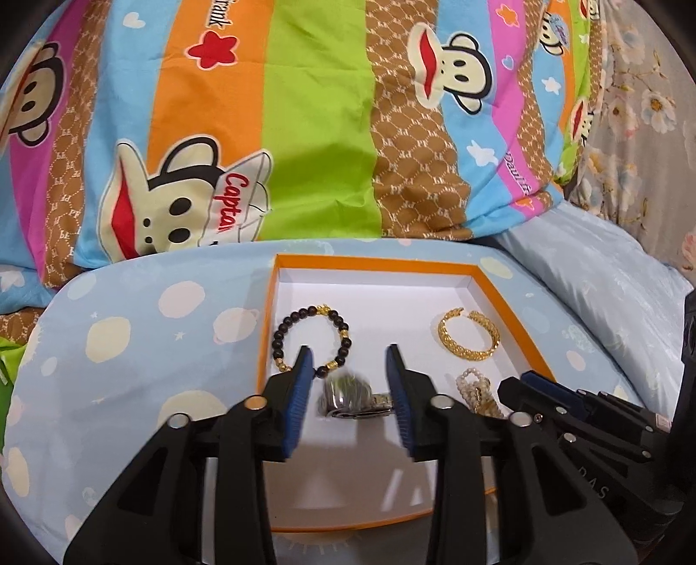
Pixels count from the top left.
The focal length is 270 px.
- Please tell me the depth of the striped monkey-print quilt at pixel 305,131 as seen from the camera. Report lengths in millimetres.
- I'd say 272 millimetres.
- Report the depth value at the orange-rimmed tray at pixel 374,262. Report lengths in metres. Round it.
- Roughly 0.25 metres.
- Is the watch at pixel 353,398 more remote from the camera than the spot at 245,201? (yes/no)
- no
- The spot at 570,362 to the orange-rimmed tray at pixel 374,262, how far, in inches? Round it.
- It comes to 9 inches.
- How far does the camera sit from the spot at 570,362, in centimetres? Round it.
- It's about 20 centimetres away.
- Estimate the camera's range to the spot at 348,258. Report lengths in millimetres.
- Around 241 millimetres.
